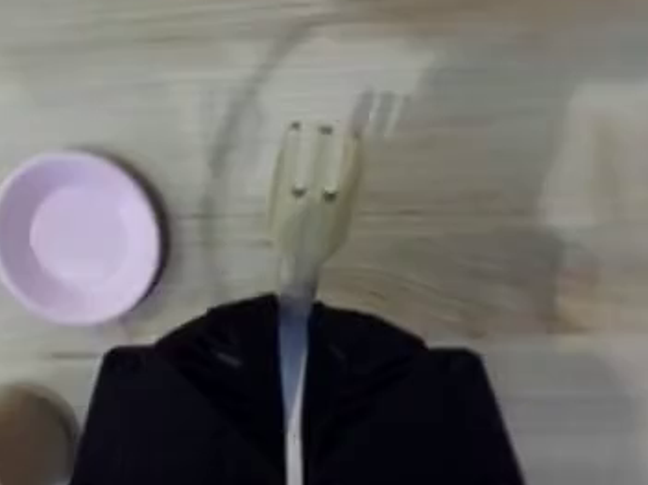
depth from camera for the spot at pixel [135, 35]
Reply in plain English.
The spot at pixel [135, 35] sits about 29.1 centimeters away.
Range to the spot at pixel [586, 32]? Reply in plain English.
Looks like 27.8 centimeters.
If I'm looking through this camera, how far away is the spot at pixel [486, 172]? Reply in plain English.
It's 28.9 centimeters away.
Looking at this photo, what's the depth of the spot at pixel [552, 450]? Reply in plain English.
Around 30.4 centimeters.
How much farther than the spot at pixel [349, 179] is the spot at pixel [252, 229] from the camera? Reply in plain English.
Something like 10.7 centimeters.
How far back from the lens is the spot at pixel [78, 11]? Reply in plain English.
The spot at pixel [78, 11] sits about 29.2 centimeters away.
